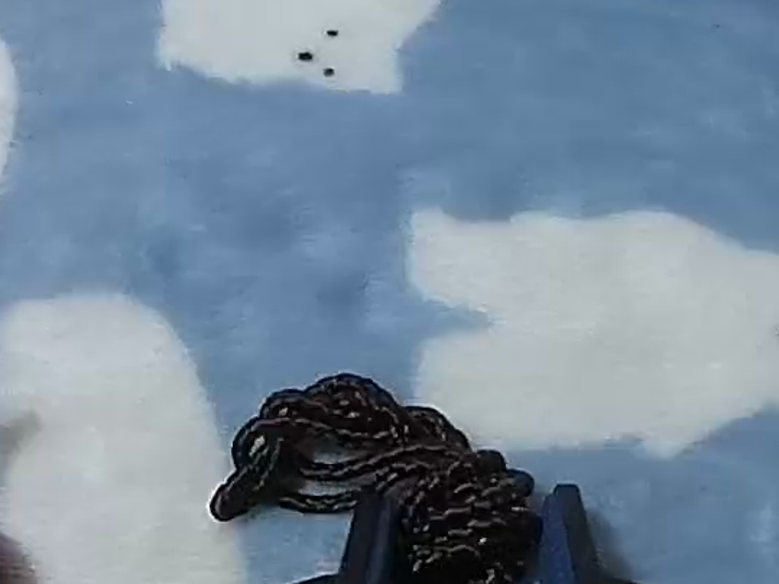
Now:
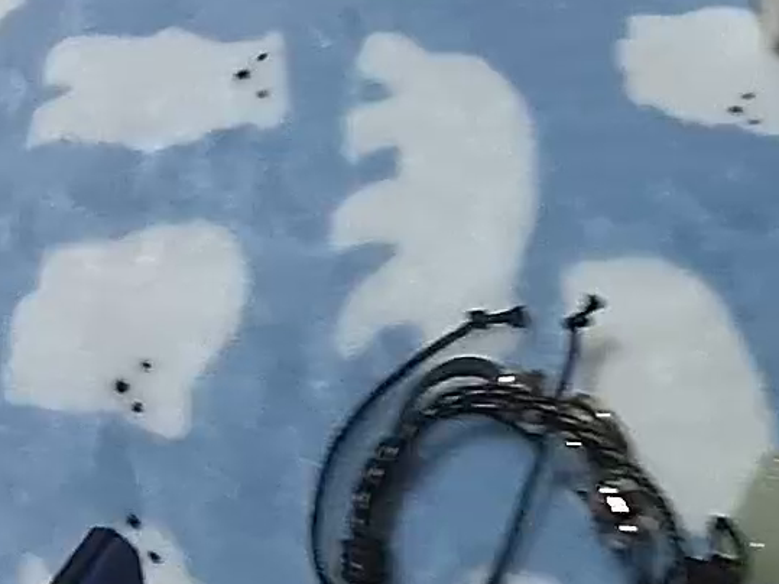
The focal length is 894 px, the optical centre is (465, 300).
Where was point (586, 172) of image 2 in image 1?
[62, 171]
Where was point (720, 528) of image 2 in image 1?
out of view
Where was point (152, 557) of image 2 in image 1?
out of view
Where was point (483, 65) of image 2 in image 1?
out of view
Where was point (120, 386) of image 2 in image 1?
out of view
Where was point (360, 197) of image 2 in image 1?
out of view
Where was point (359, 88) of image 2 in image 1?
out of view
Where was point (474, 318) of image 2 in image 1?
out of view
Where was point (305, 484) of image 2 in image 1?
out of view
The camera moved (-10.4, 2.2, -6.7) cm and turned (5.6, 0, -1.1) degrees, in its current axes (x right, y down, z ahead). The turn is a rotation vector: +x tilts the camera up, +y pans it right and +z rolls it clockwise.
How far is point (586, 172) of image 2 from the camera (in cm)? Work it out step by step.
Match in image 1: (62, 171)
Lens distortion: too large to triangulate
Depth ≈ 22.0 cm
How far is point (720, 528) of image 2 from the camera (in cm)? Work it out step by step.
Match in image 1: out of view, so can't triangulate
Depth ≈ 17.5 cm
